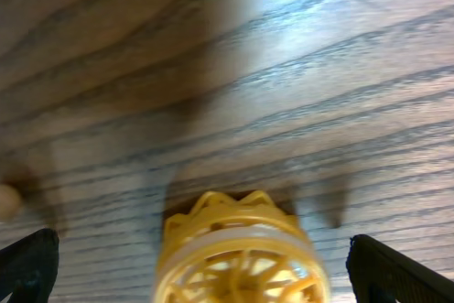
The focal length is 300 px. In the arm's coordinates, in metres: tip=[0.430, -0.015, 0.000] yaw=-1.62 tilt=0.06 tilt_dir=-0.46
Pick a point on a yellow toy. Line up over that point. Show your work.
Yellow toy: at (239, 258)
Going straight down, the gripper lands at: (201, 244)
Offset right in the picture ≈ 0.010 m
Offset up in the picture ≈ 0.008 m, after correcting for the viewing angle (in raw pixels, the point is below the landing spot)
Picture right, in the arm's axes = (cos(yaw), sin(yaw)) = (cos(-1.62), sin(-1.62)) = (-0.049, -0.999)
Picture up, in the arm's axes = (-sin(yaw), cos(yaw)) = (0.999, -0.049)
Move = offset right * picture right + offset up * picture up = 0.010 * (-0.049, -0.999) + 0.008 * (0.999, -0.049) = (0.008, -0.010) m
Goal = tip + move = (0.430, -0.015) + (0.008, -0.010) = (0.438, -0.025) m
Distance to move = sqrt(0.008^2 + (-0.010)^2) = 0.013 m
Lined up before moving (within 0.02 m)? 0.013 < 0.02, so yes
